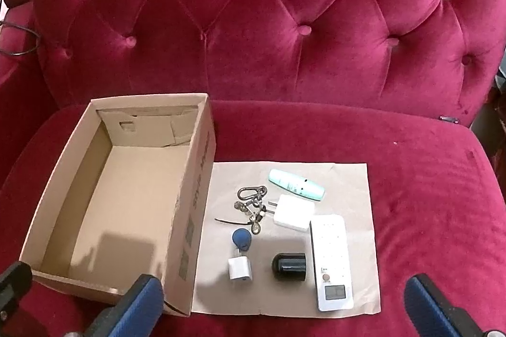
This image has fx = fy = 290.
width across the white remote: 5 cm
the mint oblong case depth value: 44 cm
